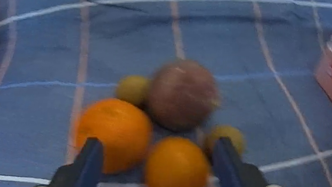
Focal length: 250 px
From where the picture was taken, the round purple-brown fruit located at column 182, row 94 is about 15.5 centimetres away.
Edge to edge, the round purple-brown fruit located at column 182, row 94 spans 4.6 centimetres.
